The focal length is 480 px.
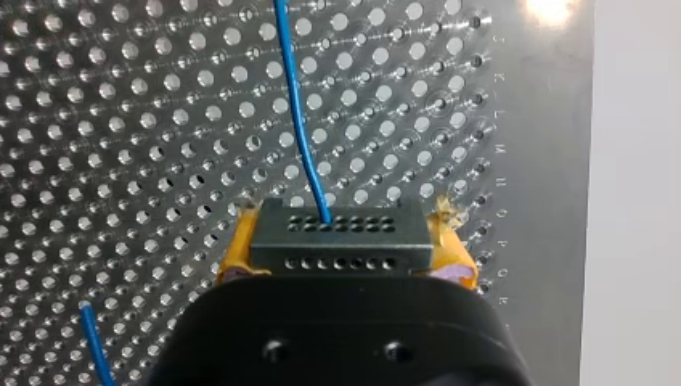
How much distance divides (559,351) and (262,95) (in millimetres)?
253

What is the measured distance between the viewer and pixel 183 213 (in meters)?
0.307

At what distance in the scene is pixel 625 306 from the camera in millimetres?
316

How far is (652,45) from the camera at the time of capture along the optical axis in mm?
260

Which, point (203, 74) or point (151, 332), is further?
point (151, 332)

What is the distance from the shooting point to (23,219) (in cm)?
31.7

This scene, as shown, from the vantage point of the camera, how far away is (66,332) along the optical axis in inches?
13.76

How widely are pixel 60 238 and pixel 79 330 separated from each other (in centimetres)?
7.2

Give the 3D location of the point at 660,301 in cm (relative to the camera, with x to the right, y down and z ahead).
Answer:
(20.9, 6.7, 31.4)

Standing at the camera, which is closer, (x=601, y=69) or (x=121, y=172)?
(x=601, y=69)

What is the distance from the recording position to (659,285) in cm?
31.0

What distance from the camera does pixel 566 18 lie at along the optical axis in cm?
25.1

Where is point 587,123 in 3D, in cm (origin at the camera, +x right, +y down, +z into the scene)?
(13.8, -4.2, 26.9)

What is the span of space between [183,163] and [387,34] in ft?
0.469

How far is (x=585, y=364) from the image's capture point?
0.332 metres

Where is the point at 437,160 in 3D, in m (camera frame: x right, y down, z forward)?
(0.058, -0.022, 0.282)

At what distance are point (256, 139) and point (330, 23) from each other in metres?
0.080

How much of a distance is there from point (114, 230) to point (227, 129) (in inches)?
4.14

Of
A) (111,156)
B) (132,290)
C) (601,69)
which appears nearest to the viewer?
(601,69)

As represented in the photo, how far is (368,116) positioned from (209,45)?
9.8 cm

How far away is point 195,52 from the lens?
27.2 centimetres

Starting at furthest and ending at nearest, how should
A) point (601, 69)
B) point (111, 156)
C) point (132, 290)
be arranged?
point (132, 290) → point (111, 156) → point (601, 69)
